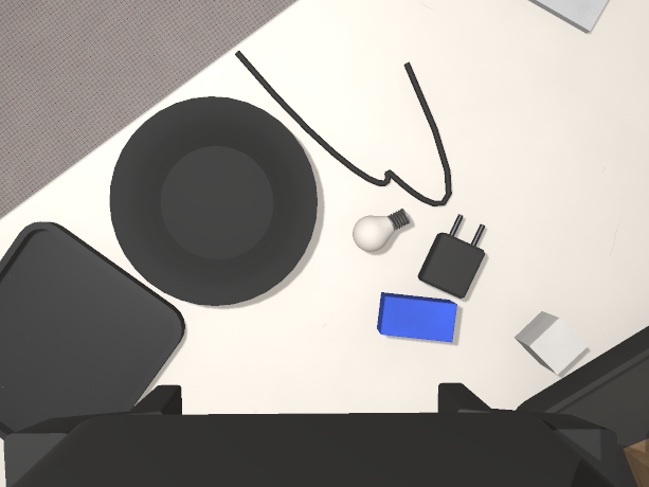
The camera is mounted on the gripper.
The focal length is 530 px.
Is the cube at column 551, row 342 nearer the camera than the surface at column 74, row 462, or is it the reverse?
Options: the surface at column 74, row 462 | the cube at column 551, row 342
the surface at column 74, row 462
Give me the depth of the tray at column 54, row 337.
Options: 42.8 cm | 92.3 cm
42.8 cm
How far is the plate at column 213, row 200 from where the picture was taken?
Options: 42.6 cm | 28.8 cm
42.6 cm
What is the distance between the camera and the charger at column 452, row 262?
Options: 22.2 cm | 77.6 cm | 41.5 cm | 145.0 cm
41.5 cm
